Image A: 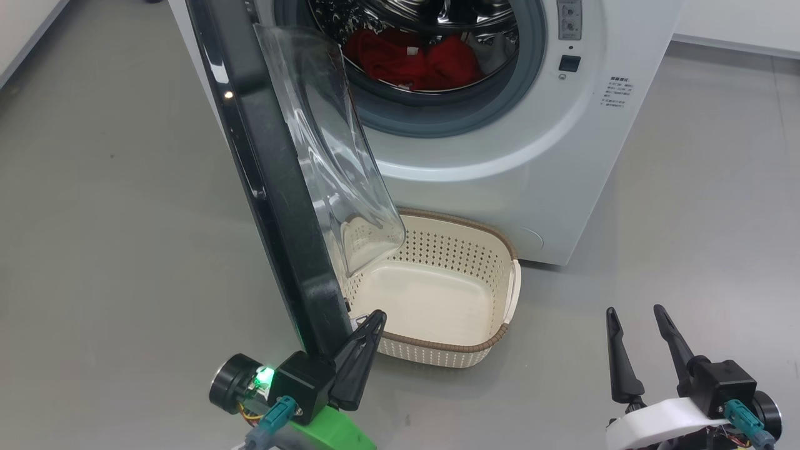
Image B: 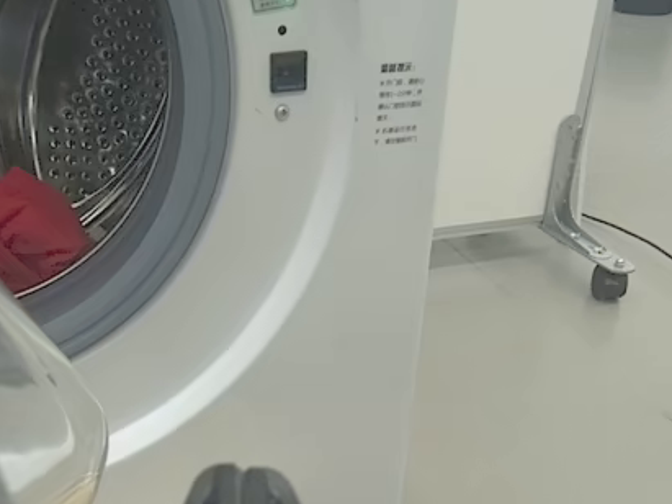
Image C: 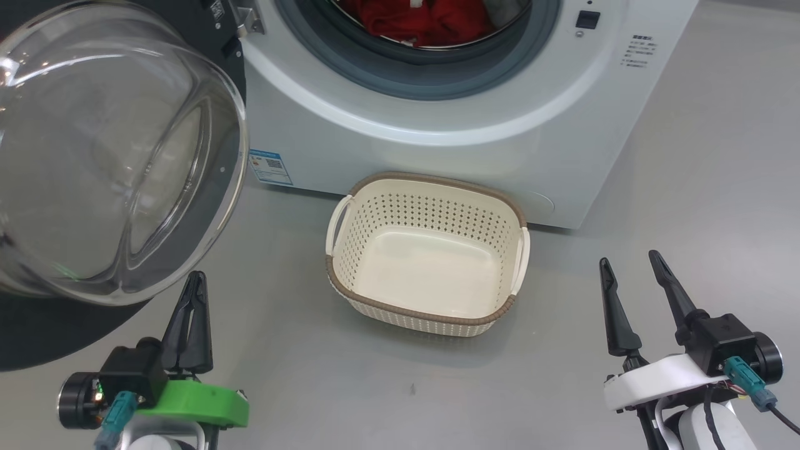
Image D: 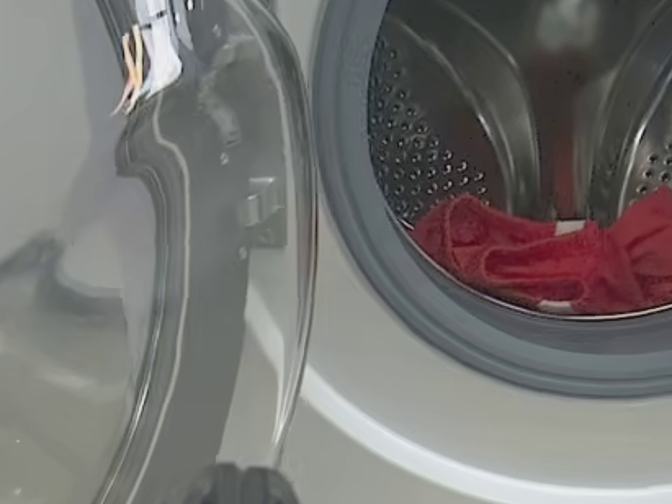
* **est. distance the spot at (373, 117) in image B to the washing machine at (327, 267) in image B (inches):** 3.5
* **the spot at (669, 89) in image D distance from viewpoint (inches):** 28.2
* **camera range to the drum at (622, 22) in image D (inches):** 27.5
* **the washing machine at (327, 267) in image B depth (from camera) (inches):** 18.9
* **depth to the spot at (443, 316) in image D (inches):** 18.3
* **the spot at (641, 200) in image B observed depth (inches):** 61.1
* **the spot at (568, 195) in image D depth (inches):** 30.0
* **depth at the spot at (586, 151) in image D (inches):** 29.4
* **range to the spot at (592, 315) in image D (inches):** 20.8
